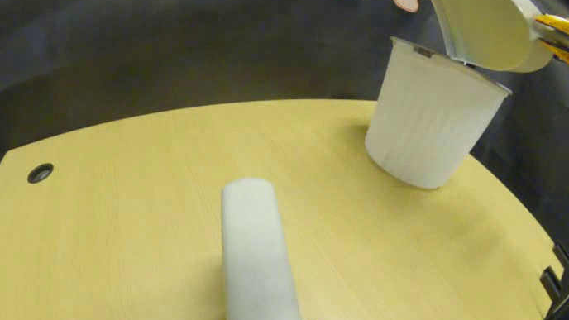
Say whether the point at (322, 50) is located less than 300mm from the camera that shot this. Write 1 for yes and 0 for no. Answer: 0
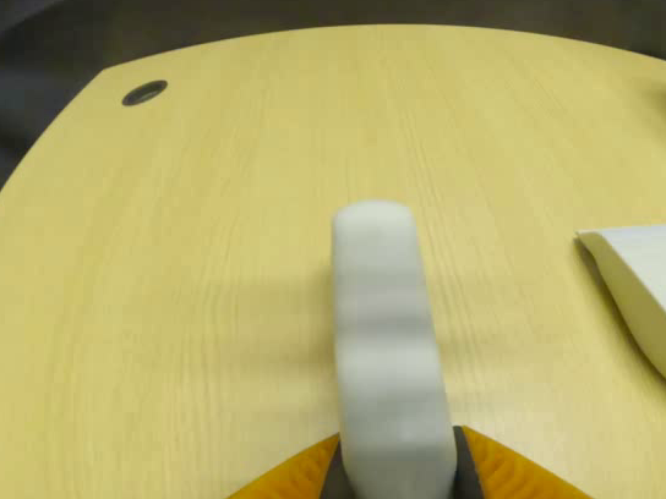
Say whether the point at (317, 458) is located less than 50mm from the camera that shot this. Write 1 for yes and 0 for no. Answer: 0
